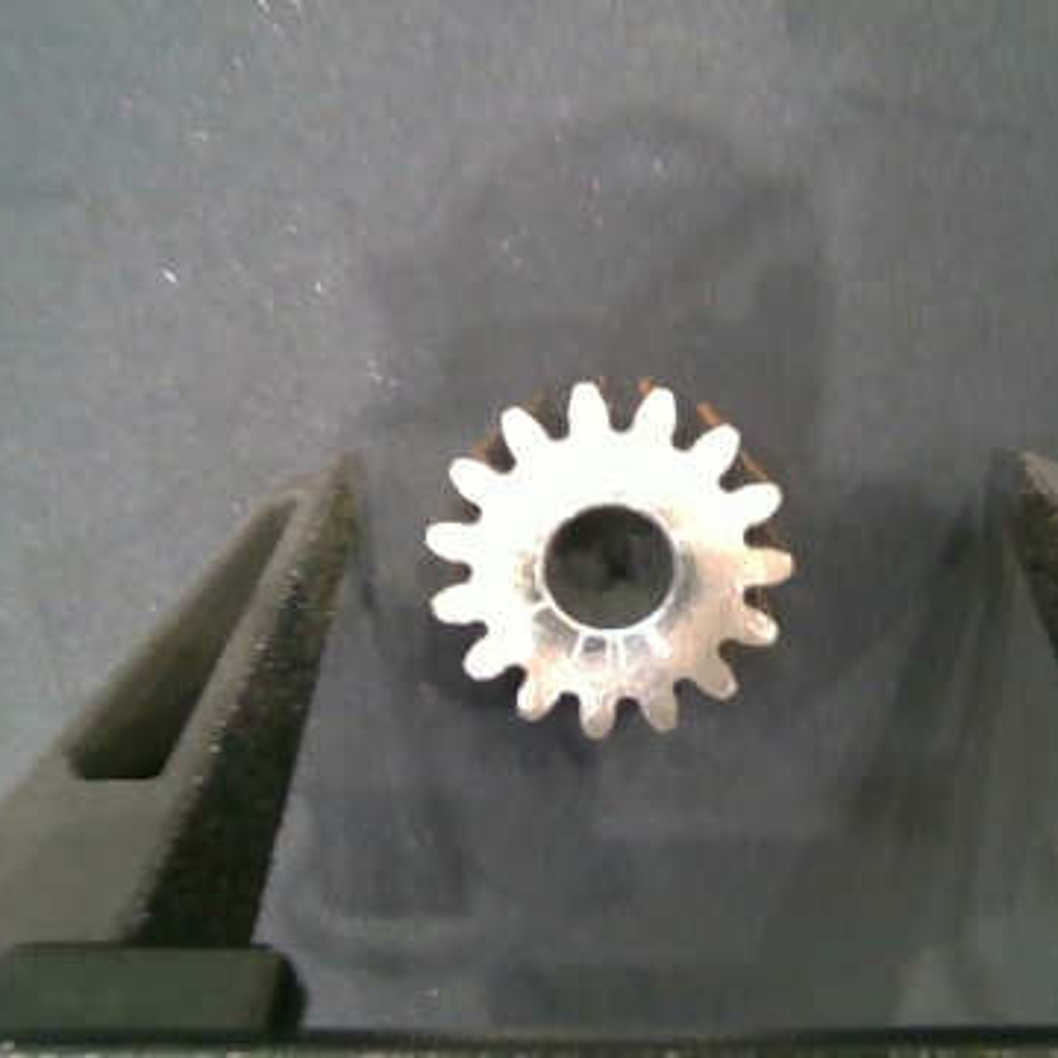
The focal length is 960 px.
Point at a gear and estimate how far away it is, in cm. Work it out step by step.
Pixel: (601, 486)
Edge pixels: (595, 387), (622, 698)
Size in pixels = √((622 − 595)² + (698 − 387)²) = 312 px
Physical size ≈ 3.8 cm
Depth = focal length × physical size ÷ size in pixels = 960 × 3.8 ÷ 312 = 11.7 cm
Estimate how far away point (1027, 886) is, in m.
0.146
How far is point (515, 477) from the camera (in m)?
0.114
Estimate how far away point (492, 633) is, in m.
0.117
